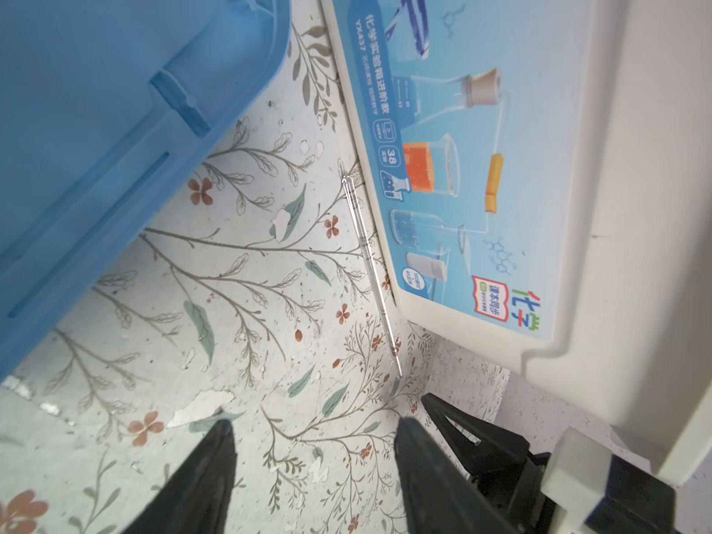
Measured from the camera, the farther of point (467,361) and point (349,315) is point (467,361).
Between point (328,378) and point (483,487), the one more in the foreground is point (328,378).
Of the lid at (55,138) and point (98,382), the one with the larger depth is point (98,382).
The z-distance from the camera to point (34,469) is 97 mm.
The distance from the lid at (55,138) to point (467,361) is 490 mm.
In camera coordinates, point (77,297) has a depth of 84 mm.
